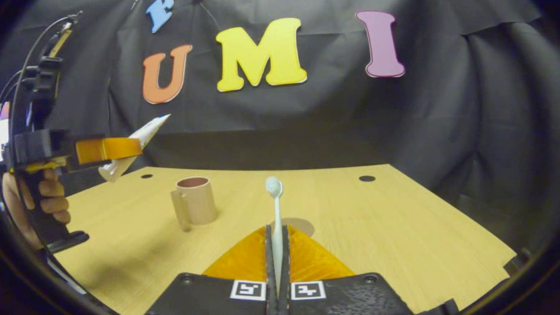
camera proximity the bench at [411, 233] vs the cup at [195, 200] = the bench
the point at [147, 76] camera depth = 79.5 centimetres
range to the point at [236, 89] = 72.8 centimetres
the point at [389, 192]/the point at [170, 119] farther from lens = the point at [170, 119]
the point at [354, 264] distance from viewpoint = 24.7 centimetres
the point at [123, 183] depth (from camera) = 65.3 centimetres
